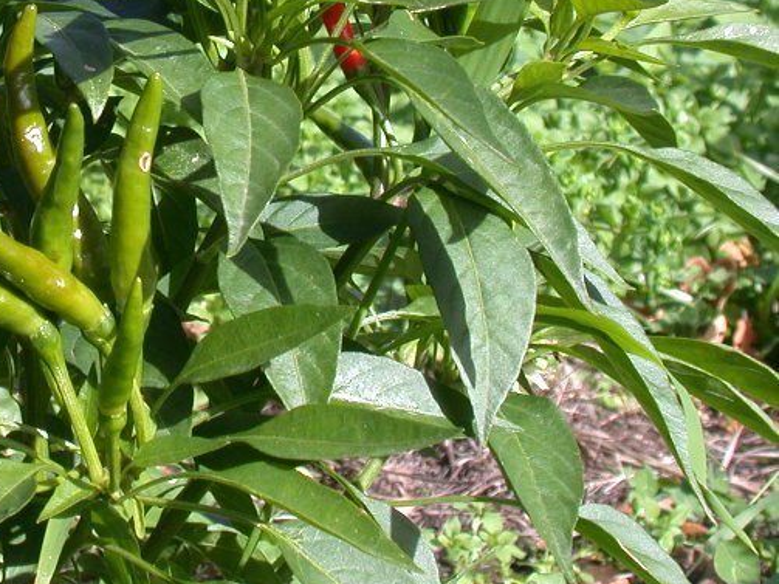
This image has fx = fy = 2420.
Give me the depth of the pointed leaf at (477, 295). Use cm.
55.5

